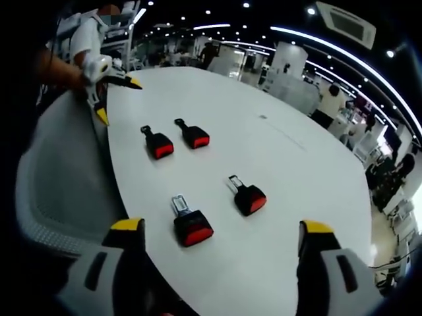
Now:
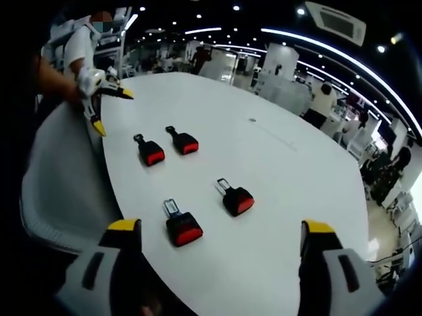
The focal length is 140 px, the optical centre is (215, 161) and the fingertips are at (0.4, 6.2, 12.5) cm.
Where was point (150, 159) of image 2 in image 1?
[158, 152]
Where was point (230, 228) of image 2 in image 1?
[241, 228]
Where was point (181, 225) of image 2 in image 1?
[191, 224]
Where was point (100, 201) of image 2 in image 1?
[103, 200]
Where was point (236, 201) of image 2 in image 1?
[249, 199]
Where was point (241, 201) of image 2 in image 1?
[253, 199]
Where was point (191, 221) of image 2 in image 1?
[201, 220]
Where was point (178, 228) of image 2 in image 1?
[187, 227]
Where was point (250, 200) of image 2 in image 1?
[262, 199]
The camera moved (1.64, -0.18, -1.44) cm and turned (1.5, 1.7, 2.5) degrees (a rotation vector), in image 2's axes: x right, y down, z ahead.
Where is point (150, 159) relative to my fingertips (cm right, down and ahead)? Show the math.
Match in image 1: (158, 152)
Lens distortion: small
With the camera's turn undone = (158, 152) rotated by (-1.5, -1.7, -2.5) degrees = (153, 158)
Shift in x = 153 - 150 = 3 px, too small to triangulate
Depth ≈ 29.0 cm
Right of the camera ≈ -14.8 cm
Down from the camera ≈ -0.3 cm
From the fingertips = (right, down, depth) - fingertips = (-14.8, -0.3, 29.0) - (0.4, 6.2, 12.5) = (-15.2, -6.5, 16.5) cm
Is that point where the fingertips would close? no
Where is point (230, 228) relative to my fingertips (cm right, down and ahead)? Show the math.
Match in image 1: (241, 228)
Lens distortion: too large to triangulate
Depth ≈ 22.7 cm
Right of the camera ≈ 2.7 cm
Down from the camera ≈ 12.1 cm
From the fingertips = (right, down, depth) - fingertips = (2.7, 12.1, 22.7) - (0.4, 6.2, 12.5) = (2.3, 5.9, 10.2) cm
Is that point where the fingertips would close? no
